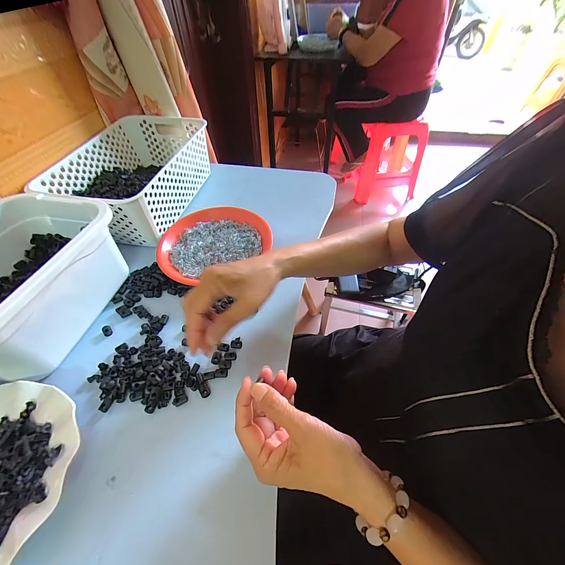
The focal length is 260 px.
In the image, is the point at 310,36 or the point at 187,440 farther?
the point at 310,36

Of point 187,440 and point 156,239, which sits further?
point 156,239

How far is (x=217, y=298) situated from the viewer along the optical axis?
27.4 cm

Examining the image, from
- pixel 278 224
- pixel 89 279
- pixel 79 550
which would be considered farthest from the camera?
pixel 278 224

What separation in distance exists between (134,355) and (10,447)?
134mm

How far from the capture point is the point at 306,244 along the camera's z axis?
34.8cm

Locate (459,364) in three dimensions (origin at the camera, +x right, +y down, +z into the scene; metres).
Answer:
(0.203, 0.093, 0.298)

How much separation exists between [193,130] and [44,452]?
0.59m

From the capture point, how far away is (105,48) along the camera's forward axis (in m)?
0.47

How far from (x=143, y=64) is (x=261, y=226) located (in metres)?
0.41

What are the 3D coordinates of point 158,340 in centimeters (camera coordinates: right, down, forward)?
(-17.1, 8.0, 36.1)

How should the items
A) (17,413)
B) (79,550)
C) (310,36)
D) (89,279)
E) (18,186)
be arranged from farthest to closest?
(310,36)
(18,186)
(89,279)
(17,413)
(79,550)

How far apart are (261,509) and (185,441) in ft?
0.34

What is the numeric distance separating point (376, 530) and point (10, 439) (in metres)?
0.37

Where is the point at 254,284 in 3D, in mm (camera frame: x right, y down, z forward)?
(-31, 2, 287)

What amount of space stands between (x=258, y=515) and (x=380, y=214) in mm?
1667

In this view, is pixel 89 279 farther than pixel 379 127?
No

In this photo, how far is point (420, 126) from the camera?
1.41m

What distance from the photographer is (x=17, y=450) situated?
0.26 metres

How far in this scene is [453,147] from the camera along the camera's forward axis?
1.79 m

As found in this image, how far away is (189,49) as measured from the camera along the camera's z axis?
108.3 cm

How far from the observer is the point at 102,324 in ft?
1.25

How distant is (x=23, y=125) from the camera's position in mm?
411
